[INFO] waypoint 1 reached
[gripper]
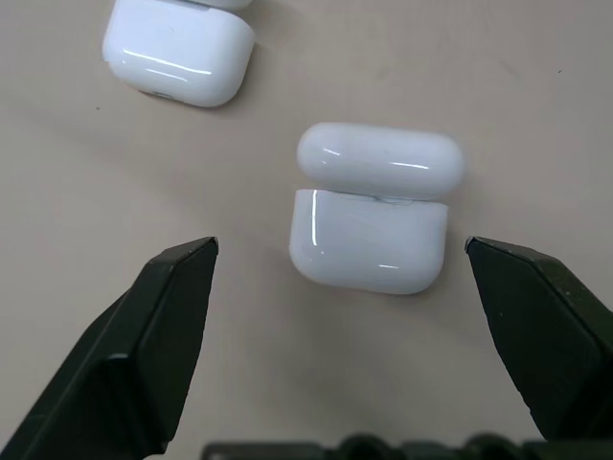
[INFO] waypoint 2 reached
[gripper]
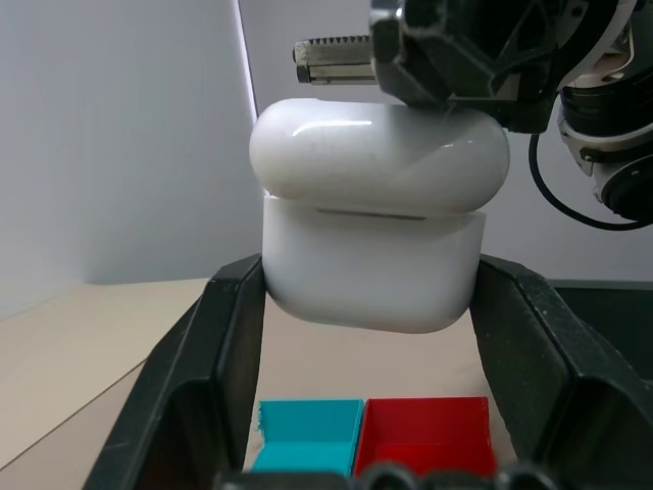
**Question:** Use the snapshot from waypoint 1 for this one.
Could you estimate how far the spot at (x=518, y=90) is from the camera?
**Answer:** 13.7 centimetres

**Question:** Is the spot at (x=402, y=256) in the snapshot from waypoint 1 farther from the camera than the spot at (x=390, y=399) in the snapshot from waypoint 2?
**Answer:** no

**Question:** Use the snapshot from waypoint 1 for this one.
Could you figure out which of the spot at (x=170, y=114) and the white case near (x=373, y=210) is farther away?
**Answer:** the spot at (x=170, y=114)

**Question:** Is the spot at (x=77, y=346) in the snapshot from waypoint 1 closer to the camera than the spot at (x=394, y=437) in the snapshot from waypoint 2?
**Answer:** yes

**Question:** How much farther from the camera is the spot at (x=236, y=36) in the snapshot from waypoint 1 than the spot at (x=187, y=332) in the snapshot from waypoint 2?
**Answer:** 6.1 centimetres

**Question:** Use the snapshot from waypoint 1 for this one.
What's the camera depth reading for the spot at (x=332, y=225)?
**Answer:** 11.0 centimetres

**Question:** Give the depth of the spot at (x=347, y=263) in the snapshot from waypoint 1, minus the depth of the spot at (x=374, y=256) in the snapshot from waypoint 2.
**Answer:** 2.5 centimetres

